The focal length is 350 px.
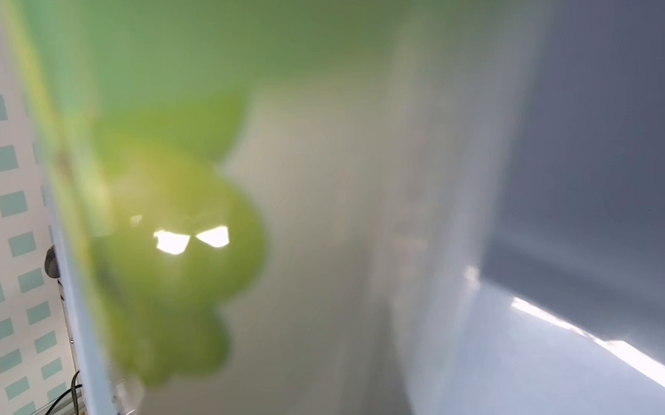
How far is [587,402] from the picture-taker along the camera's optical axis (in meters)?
0.12

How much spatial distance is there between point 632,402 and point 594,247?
0.04 metres

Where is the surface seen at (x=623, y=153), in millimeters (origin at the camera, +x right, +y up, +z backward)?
(66, 12, -94)

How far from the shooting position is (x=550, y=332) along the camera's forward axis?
115mm

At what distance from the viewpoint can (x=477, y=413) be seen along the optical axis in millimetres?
136

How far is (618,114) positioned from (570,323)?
5.3 centimetres

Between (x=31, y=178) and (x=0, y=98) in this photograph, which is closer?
(x=0, y=98)

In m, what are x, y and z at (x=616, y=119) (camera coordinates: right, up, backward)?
(0.064, 0.019, -0.093)

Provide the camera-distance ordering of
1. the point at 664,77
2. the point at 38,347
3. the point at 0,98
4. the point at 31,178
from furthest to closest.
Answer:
the point at 38,347, the point at 31,178, the point at 0,98, the point at 664,77

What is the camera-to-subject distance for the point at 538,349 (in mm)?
118

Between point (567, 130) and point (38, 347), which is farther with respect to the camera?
point (38, 347)

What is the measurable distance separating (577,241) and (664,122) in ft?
0.10

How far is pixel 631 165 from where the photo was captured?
0.09 m

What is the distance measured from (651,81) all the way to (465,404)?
0.11 meters

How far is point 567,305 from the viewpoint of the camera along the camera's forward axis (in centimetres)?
11.0

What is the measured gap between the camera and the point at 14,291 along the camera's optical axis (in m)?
0.43

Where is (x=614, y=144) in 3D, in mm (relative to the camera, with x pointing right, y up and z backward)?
(64, 14, -94)

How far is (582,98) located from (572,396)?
7.9 centimetres

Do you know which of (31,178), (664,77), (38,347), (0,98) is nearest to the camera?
(664,77)

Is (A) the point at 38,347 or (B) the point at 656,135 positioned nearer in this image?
(B) the point at 656,135

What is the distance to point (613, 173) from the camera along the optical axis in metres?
0.10

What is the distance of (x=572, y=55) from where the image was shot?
93 millimetres
